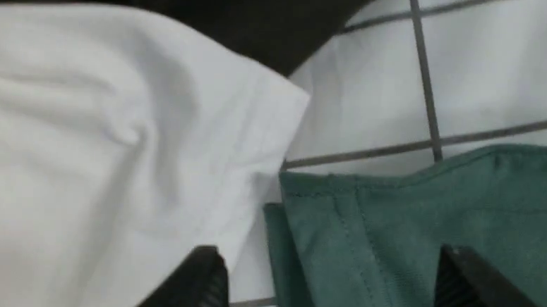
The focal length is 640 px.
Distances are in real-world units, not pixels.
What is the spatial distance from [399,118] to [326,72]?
27mm

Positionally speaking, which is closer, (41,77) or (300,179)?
(41,77)

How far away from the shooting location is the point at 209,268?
104 millimetres

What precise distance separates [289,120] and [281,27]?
2.7 cm

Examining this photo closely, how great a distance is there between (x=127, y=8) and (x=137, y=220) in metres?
0.061

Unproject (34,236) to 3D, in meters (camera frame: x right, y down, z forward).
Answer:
(-0.067, 0.023, 0.187)

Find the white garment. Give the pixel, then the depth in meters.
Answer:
(41, 117), 0.174 meters

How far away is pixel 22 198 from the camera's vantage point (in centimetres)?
18.2

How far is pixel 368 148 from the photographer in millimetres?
190

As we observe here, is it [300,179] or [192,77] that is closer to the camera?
[192,77]

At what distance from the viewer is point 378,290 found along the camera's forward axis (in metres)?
0.186

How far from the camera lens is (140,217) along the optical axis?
0.185 meters

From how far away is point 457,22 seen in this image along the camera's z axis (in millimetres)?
185

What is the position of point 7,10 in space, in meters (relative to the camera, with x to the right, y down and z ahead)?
(-0.064, -0.035, 0.159)

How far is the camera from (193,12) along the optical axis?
174 mm

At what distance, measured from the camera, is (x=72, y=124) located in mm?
175

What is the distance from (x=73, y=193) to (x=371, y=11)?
0.102 metres
